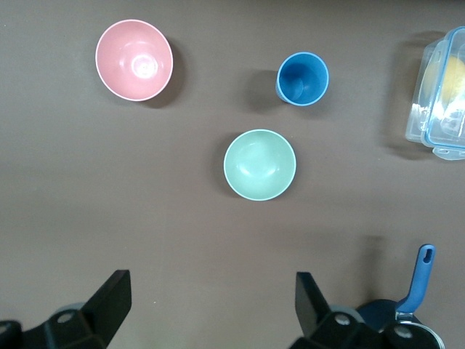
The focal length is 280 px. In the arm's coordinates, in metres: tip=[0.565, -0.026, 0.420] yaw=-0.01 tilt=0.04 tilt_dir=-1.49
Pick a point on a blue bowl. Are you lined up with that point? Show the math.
Blue bowl: at (260, 165)
Where the gripper would land: (225, 177)
Offset right in the picture ≈ 0.070 m
Offset up in the picture ≈ 0.016 m
Picture right, in the arm's axes = (cos(yaw), sin(yaw)) = (cos(-0.01), sin(-0.01)) = (1.000, -0.010)
Picture up, in the arm's axes = (-sin(yaw), cos(yaw)) = (0.010, 1.000)
Move = offset right * picture right + offset up * picture up = 0.070 * (1.000, -0.010) + 0.016 * (0.010, 1.000) = (0.070, 0.015) m
New position = tip + move = (0.565, -0.026) + (0.070, 0.015) = (0.635, -0.011) m
Length of the move = sqrt(0.070^2 + 0.015^2) = 0.072 m
Lined up (within 0.02 m)? 0.072 >= 0.02, so no
